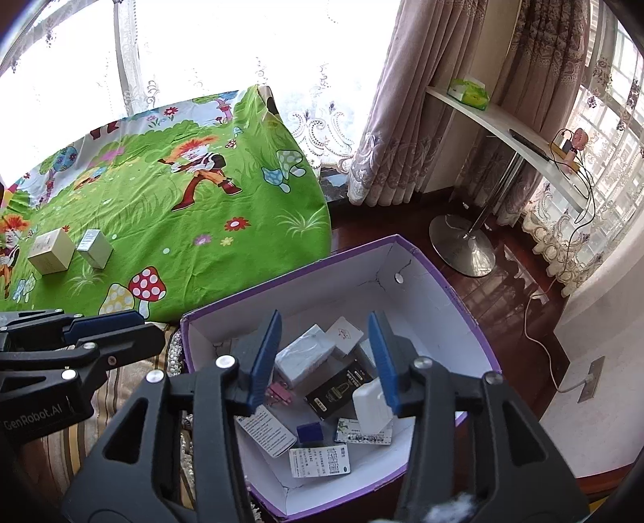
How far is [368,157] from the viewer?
3.159 feet

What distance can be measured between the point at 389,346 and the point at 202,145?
1.806 ft

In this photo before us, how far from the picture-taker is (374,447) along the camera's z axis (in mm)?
241

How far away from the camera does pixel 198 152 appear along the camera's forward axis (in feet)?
1.46

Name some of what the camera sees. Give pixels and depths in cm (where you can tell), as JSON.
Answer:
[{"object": "pink binder clip", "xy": [279, 394], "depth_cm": 25.2}, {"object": "purple box", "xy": [426, 277], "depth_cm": 31.8}, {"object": "silvery carton", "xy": [94, 248]}, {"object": "cream carton", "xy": [50, 250]}, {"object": "small dark-blue cube", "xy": [310, 433], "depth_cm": 22.5}, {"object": "white plastic adapter", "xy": [372, 404], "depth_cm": 23.5}]

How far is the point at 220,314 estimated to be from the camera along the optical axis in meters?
0.26

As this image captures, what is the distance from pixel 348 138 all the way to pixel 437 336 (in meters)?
0.96

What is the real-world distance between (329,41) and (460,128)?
2.546ft

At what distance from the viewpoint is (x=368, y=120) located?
0.91m

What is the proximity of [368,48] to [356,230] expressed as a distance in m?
0.82

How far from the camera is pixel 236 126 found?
467mm

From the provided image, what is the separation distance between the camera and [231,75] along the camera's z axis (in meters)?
0.58

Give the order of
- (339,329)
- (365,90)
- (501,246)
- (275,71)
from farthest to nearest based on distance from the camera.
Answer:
(501,246) > (365,90) > (275,71) > (339,329)

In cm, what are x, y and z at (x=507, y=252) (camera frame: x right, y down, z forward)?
(118.0, 1.8, 129.8)

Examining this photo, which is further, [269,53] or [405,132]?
[405,132]

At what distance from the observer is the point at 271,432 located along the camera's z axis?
0.22 m

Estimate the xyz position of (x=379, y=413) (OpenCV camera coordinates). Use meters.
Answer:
(0.061, 0.187, 0.235)

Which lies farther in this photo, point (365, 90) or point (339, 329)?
point (365, 90)
